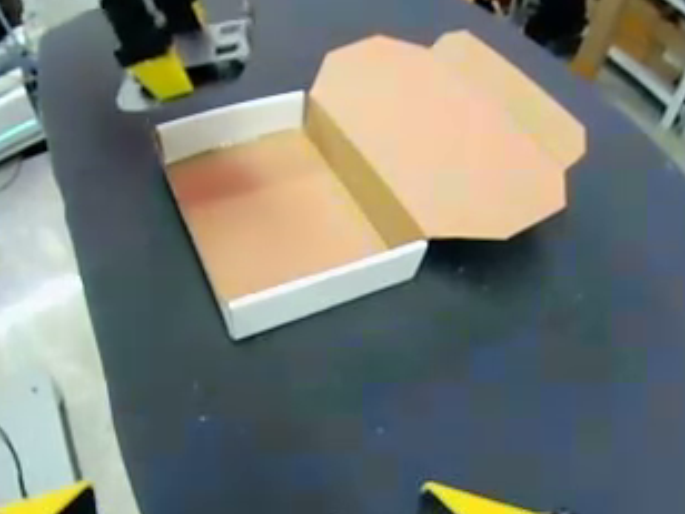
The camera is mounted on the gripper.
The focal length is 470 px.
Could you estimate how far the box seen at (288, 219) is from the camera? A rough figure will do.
~15 inches.

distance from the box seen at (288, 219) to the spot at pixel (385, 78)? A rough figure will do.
~6 inches.

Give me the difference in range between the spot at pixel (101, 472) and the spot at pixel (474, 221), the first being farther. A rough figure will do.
~21 inches.

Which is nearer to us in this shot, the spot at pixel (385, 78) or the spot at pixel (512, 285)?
The spot at pixel (512, 285).

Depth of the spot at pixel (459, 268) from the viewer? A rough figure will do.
~14 inches.

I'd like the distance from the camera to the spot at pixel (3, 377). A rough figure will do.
~38 inches.

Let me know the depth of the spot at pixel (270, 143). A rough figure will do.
~17 inches.

